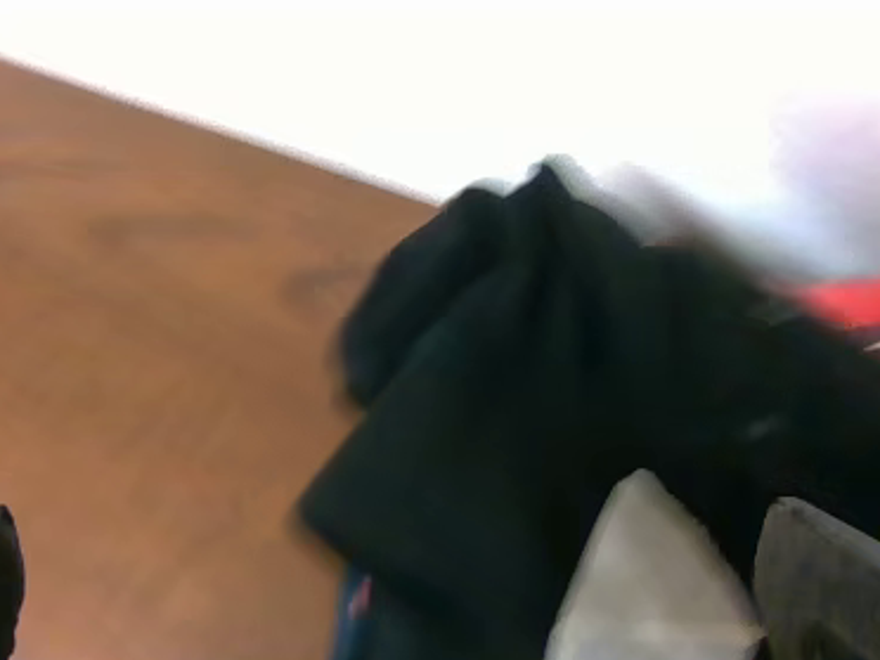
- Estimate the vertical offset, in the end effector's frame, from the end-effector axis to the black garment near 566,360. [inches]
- Down by 2.4 inches
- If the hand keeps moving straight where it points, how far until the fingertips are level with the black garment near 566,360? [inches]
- 6.1 inches
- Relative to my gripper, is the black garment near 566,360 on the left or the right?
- Right
